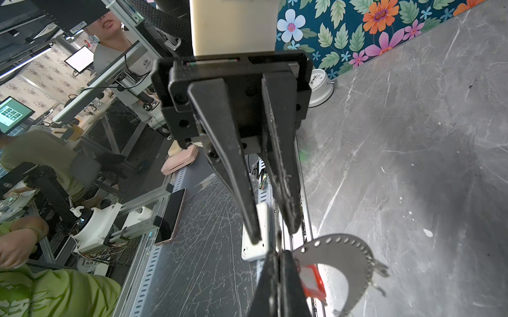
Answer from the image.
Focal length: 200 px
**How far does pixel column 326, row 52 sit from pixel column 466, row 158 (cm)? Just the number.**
48.9

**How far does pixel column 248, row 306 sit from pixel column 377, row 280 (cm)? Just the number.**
24.0

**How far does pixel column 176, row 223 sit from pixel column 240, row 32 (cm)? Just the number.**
64.2

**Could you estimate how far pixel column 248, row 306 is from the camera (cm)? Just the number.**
39.8

